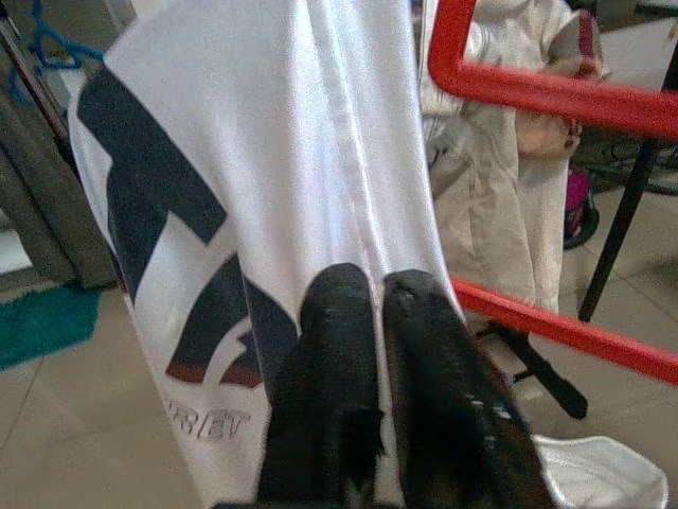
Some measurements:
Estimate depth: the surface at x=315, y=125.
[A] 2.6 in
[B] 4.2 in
[B] 4.2 in

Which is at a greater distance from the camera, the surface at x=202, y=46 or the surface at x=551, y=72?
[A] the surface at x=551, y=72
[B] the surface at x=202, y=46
[A] the surface at x=551, y=72

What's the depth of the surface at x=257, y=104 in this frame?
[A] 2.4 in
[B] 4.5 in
[B] 4.5 in

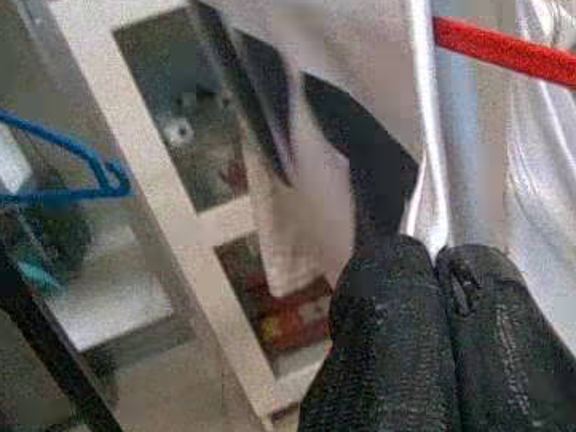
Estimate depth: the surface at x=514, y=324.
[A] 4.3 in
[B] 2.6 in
[B] 2.6 in

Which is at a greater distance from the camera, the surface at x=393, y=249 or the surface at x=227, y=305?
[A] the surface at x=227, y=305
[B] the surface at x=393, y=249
[A] the surface at x=227, y=305

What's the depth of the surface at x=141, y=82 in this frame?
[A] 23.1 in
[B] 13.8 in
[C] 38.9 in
[C] 38.9 in

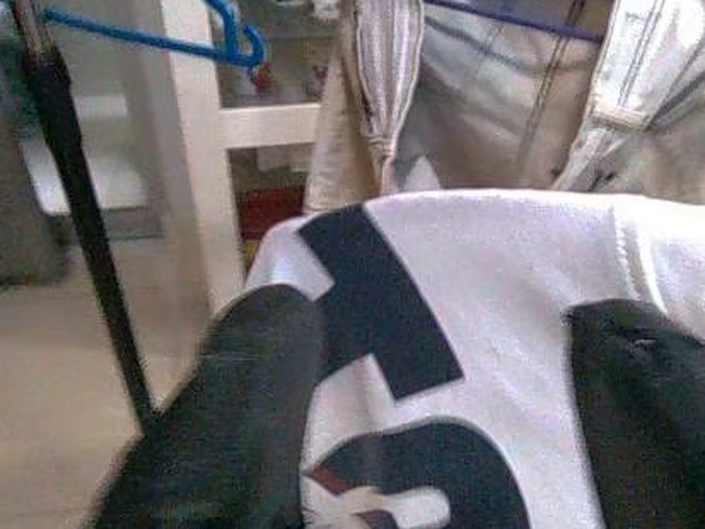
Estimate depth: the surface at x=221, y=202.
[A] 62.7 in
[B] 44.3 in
[B] 44.3 in

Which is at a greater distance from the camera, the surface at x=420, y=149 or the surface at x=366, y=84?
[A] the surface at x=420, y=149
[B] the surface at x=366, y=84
[A] the surface at x=420, y=149

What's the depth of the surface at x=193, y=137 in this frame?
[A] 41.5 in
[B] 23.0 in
[A] 41.5 in

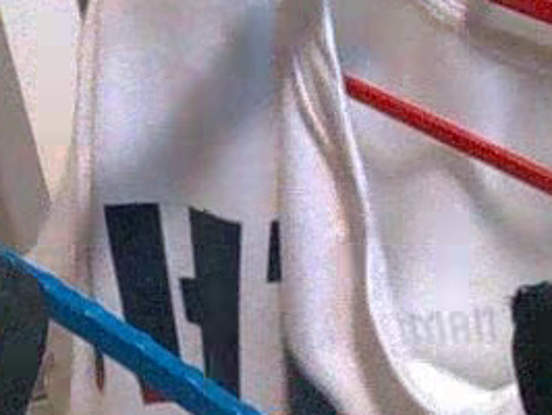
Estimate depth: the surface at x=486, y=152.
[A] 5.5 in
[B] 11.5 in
[B] 11.5 in

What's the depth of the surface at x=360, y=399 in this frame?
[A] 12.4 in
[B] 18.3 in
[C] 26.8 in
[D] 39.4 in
[A] 12.4 in

